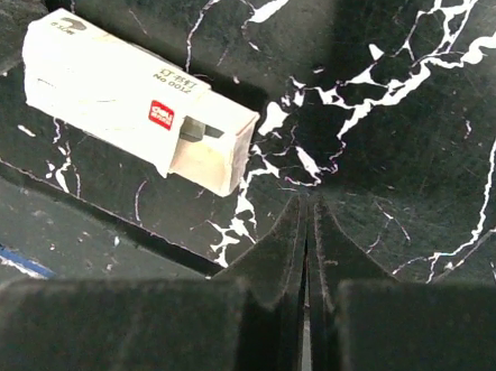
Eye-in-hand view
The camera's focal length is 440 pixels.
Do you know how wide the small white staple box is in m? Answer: 0.031
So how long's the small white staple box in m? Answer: 0.076
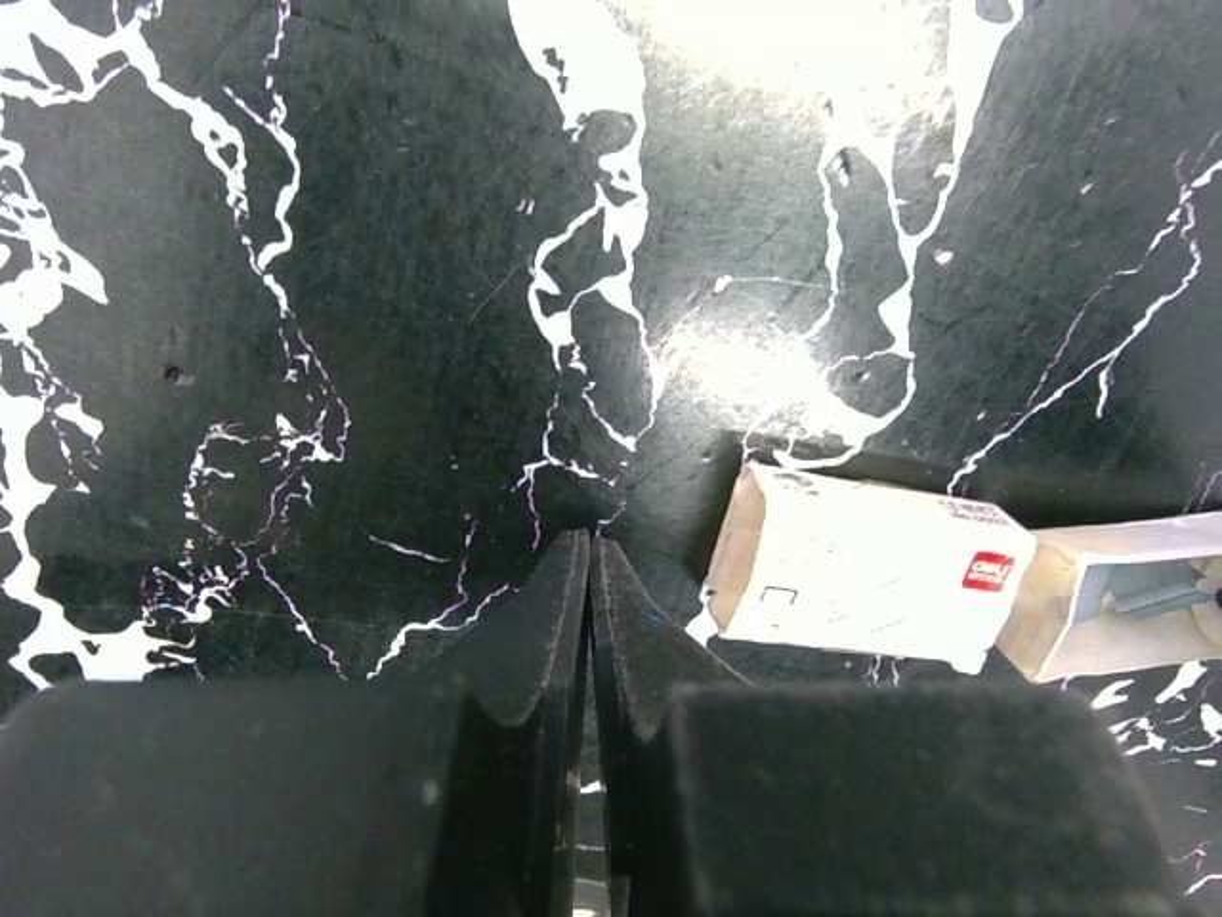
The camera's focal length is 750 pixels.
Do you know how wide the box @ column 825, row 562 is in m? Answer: 0.032
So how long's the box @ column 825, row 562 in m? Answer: 0.057
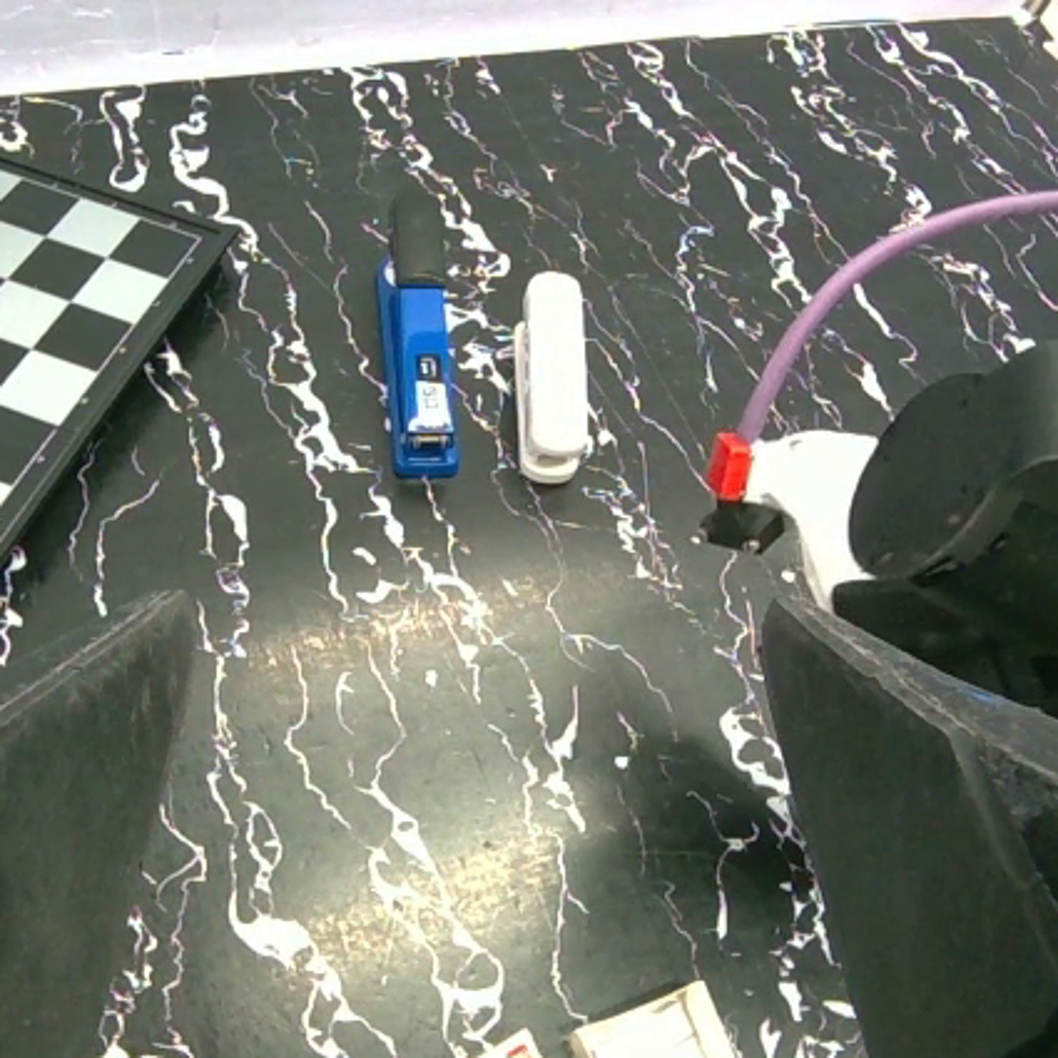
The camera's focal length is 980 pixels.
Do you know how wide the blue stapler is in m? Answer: 0.032
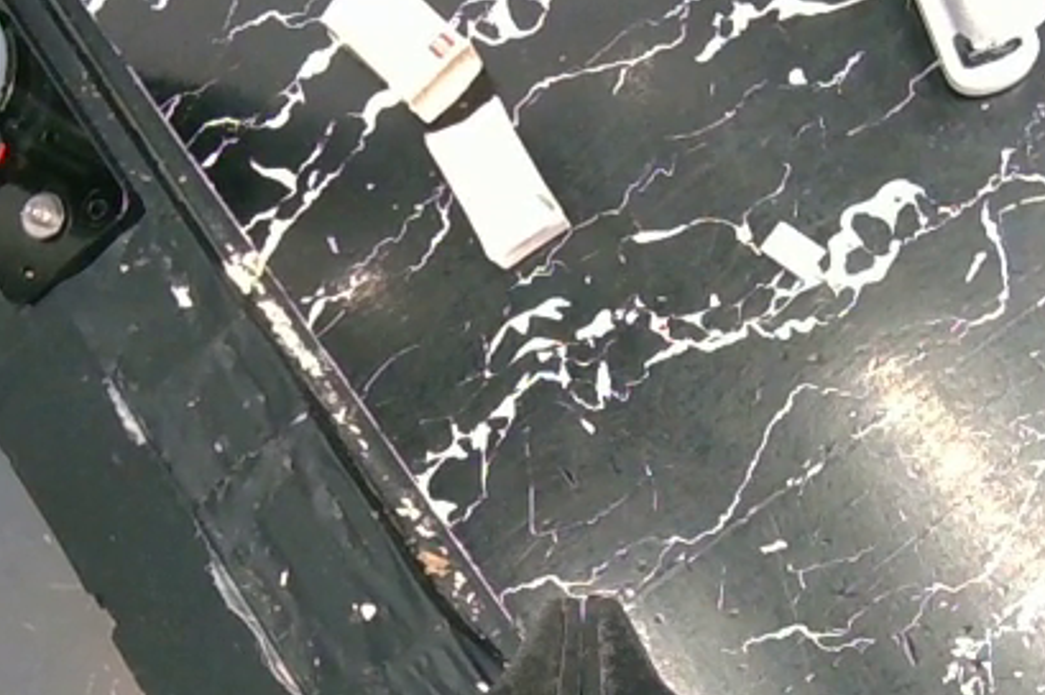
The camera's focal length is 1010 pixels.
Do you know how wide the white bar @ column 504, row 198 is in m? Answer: 0.028
